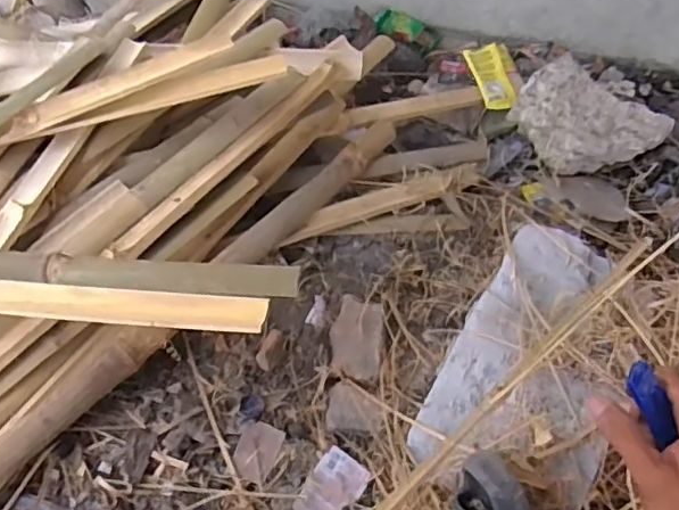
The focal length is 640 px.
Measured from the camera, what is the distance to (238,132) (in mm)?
832

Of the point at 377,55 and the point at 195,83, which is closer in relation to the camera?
the point at 195,83

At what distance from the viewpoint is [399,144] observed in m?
1.06

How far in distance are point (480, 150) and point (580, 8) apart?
0.29 m

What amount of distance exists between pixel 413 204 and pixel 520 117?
0.23 metres

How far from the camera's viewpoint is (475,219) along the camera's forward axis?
3.040ft

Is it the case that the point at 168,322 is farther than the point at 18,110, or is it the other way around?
the point at 18,110

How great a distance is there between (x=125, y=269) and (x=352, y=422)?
1.014ft

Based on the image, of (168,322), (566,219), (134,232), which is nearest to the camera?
(168,322)

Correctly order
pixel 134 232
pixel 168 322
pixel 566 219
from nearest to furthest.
pixel 168 322 < pixel 134 232 < pixel 566 219

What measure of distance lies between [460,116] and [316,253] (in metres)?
0.37

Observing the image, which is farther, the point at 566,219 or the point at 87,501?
the point at 566,219

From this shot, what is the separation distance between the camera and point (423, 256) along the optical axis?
0.91 metres

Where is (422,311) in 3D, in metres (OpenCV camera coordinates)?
(0.114, 0.077, 0.864)

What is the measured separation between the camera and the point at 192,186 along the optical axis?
2.628ft

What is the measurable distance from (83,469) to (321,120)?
1.795 ft

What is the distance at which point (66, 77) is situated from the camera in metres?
0.81

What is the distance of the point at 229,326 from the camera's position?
573mm

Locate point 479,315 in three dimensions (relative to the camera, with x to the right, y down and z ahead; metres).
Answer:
(0.170, 0.074, 0.764)

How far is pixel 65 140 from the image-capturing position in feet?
2.63

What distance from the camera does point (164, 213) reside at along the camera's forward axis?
2.575ft

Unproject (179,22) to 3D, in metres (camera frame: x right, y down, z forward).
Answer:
(-0.258, -0.375, 1.044)

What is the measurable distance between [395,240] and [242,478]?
391mm
